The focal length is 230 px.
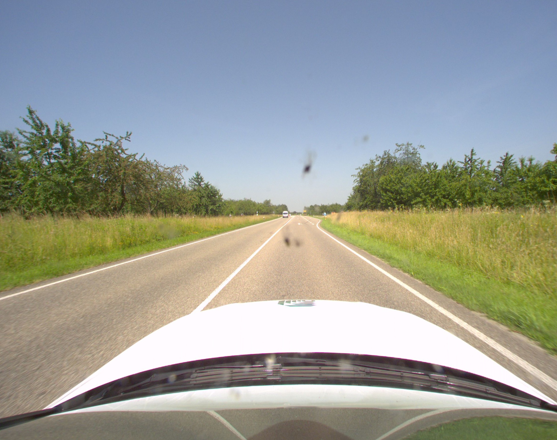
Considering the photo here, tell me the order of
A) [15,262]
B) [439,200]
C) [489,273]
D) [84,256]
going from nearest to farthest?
[489,273], [15,262], [84,256], [439,200]

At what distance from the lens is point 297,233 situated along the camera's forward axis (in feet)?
58.3

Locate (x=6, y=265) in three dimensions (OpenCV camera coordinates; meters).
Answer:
(-7.68, 1.26, 7.09)

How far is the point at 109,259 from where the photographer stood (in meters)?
8.00

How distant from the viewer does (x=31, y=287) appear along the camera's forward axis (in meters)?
5.39

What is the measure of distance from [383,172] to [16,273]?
132 feet

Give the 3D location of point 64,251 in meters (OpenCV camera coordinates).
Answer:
(-8.05, 1.15, 9.27)

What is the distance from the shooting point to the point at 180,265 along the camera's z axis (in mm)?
7190

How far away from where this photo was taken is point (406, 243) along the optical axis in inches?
382

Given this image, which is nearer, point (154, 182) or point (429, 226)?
point (429, 226)

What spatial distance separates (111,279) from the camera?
231 inches

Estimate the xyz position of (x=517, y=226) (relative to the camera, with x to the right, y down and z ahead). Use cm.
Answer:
(778, 20, 695)

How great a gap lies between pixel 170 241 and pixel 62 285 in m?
7.53

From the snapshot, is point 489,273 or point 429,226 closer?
point 489,273

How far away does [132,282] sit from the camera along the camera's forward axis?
5639 millimetres

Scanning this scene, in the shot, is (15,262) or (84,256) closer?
(15,262)

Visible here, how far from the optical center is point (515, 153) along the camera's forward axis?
31.4 meters

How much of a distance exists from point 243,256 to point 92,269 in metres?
4.40

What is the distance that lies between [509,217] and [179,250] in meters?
12.9

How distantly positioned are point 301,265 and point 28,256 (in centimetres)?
861

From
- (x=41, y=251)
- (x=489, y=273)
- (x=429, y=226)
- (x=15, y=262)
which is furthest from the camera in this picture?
(x=429, y=226)

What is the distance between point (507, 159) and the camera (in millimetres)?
31769

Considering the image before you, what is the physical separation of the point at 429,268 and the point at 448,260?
1908mm
